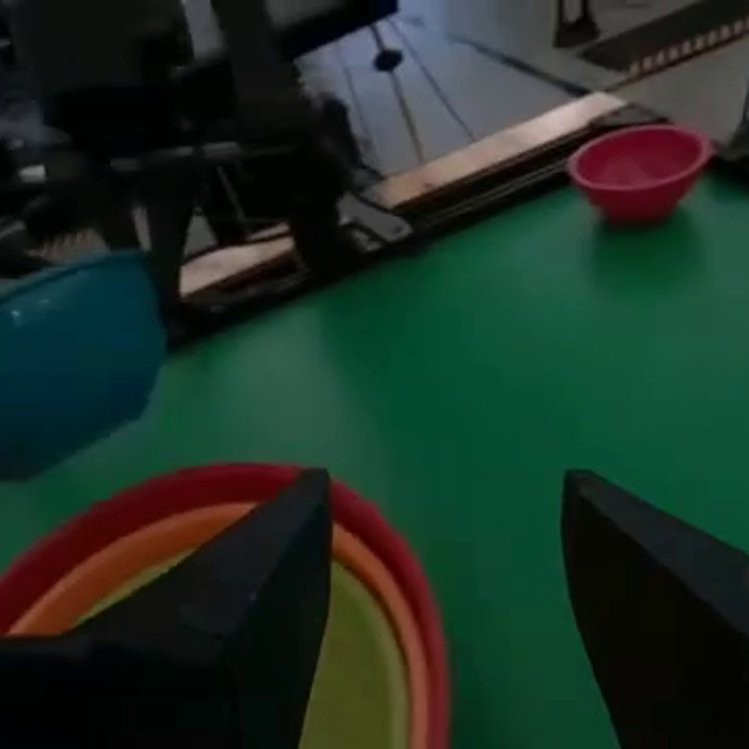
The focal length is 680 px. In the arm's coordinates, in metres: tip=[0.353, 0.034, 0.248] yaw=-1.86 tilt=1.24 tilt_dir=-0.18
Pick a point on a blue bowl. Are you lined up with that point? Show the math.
Blue bowl: pixel (17, 377)
Spot straight below the gripper: below the picture
Gap right in the picture ≈ -0.180 m
Gap up in the picture ≈ 0.138 m
Picture right, in the arm's axes = (cos(yaw), sin(yaw)) = (cos(-1.86), sin(-1.86)) = (-0.285, -0.958)
Picture up, in the arm's axes = (-sin(yaw), cos(yaw)) = (0.958, -0.285)
Move = gap right × picture right + gap up × picture up = -0.180 × (-0.285, -0.958) + 0.138 × (0.958, -0.285) = (0.184, 0.133) m
Goal = tip + move = (0.353, 0.034) + (0.184, 0.133) = (0.537, 0.167) m
Distance to move = √(0.184² + 0.133²) = 0.227 m
Lined up (within 0.02 m)? 0.227 ≥ 0.02, so no
